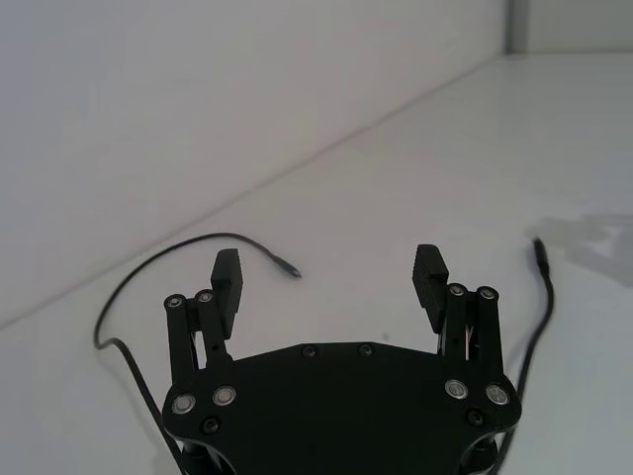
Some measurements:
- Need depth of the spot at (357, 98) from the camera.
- Around 26.0 inches
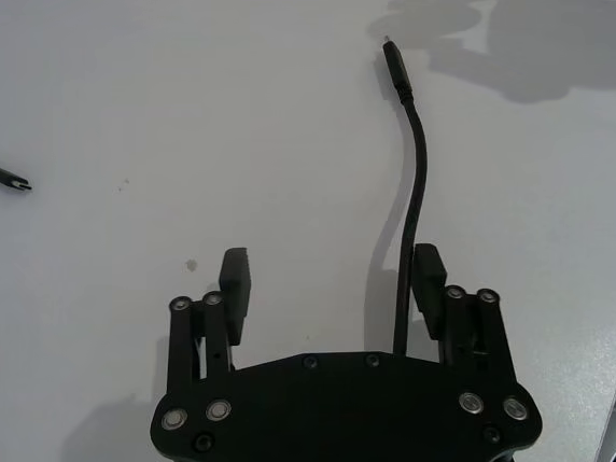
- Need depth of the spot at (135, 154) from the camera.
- Around 8.7 inches
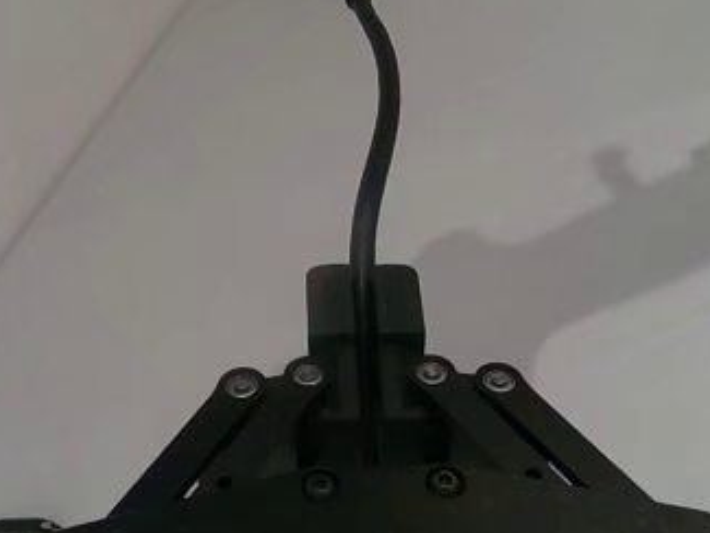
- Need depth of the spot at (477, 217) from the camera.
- Around 15.7 inches
